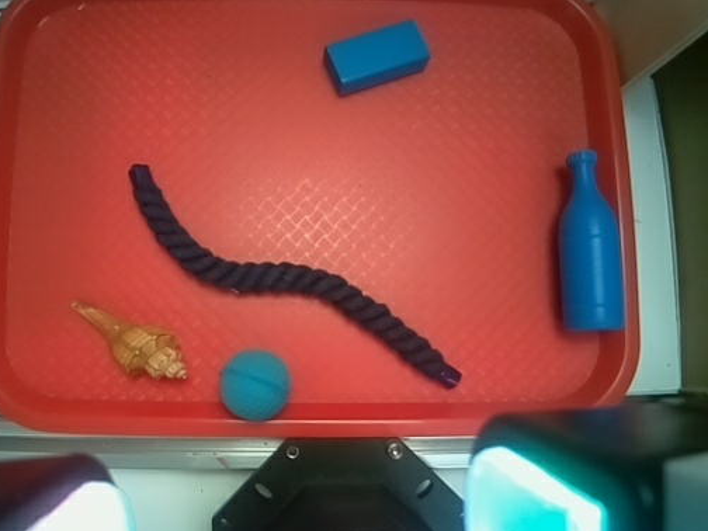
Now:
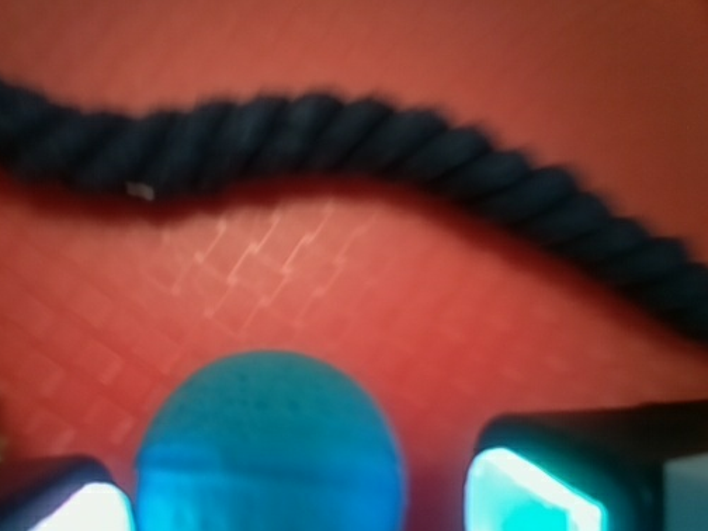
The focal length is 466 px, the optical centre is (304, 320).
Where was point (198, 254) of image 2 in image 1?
[249, 311]
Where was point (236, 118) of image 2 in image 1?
[273, 268]
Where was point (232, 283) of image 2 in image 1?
[258, 322]
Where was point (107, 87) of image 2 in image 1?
[229, 246]
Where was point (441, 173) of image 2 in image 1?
[337, 298]
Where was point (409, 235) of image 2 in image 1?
[323, 317]
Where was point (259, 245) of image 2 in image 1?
[270, 311]
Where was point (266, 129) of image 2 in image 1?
[279, 274]
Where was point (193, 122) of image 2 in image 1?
[259, 268]
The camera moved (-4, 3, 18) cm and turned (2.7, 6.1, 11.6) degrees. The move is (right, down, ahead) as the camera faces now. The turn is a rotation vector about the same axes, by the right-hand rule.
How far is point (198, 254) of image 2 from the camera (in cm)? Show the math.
Match in image 1: (249, 311)
Lens distortion: small
Corrected for the turn = (249, 311) rotated by (-2.7, -6.1, -11.6) degrees = (200, 349)
Shift in y = 349 − 254 = 95 px
Pixels from centre = 349 − 320 = 29 px
Depth = (focal length × move down − pixels from centre × move ahead) / shift = (466 × 3 − 29 × 18) / 95 = (1398 − 522) / 95 = 876 / 95 = 9.2 cm
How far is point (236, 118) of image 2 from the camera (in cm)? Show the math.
Match in image 1: (273, 268)
Lens distortion: small
Corrected for the turn = (273, 268) rotated by (-2.7, -6.1, -11.6) degrees = (215, 302)
Shift in y = 302 − 118 = 184 px
Pixels from centre = 302 − 320 = -18 px
Depth = (focal length × move down − pixels from centre × move ahead) / shift = (466 × 3 − (-18) × 18) / 184 = (1398 − (-324)) / 184 = 1722 / 184 = 9.4 cm
